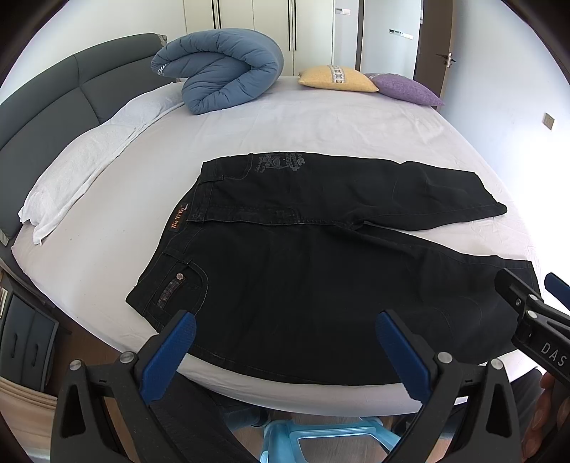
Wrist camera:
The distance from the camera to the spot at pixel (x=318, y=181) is 465 millimetres.
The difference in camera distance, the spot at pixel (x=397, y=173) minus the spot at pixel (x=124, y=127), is -446 millimetres.
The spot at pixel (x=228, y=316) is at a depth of 291 millimetres.
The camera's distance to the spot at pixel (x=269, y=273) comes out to 334 millimetres.
